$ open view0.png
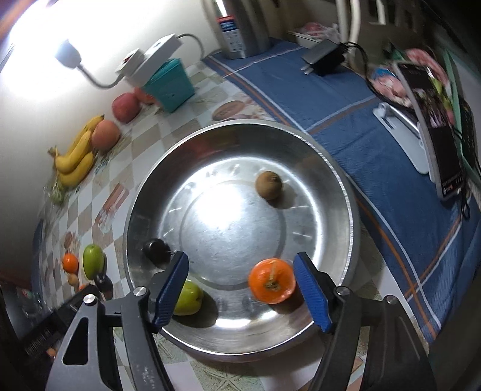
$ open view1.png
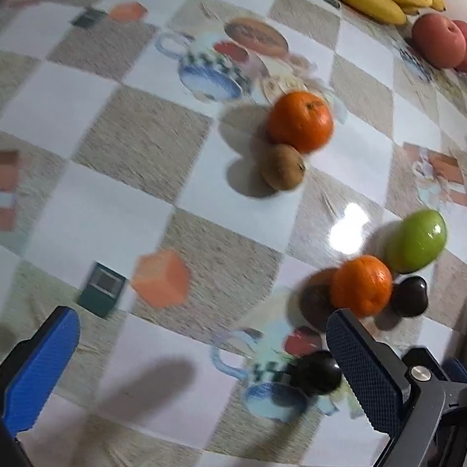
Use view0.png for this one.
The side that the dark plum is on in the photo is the left.
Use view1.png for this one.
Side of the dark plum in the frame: right.
